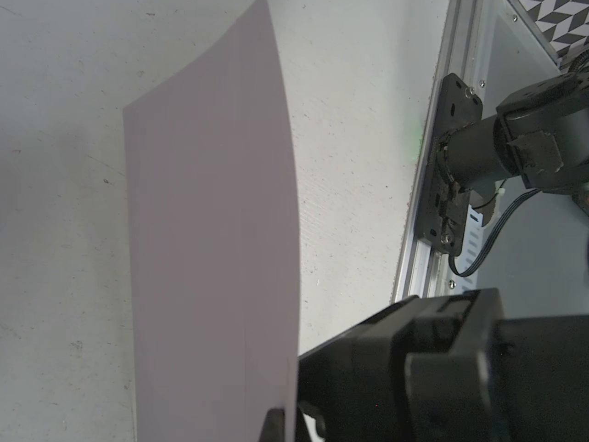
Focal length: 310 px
Could you figure out which of point (488,136) and point (502,71) is farther away?
Answer:
Point (502,71)
Not the pixel distance, the real one: how far is point (514,144) from point (58,10) (centimeters)? Roughly is fine. Don't use digits.
Answer:
Thirty-five centimetres
how far away is point (430,42) from the camera in this shot
Use centimeters. Roughly is fine. Don't use digits.
Answer:
Thirty-eight centimetres
Point (58,10) and point (321,245): which one is nearer to the camera?
Answer:
Point (58,10)
Quick sanity check: point (143,67) more than 10 centimetres out from the camera?
Answer:
Yes
How far is it from point (430,42) over to point (488,136) (centimeters)? Roughly is fine. Don't use digits.
Answer:
Fourteen centimetres
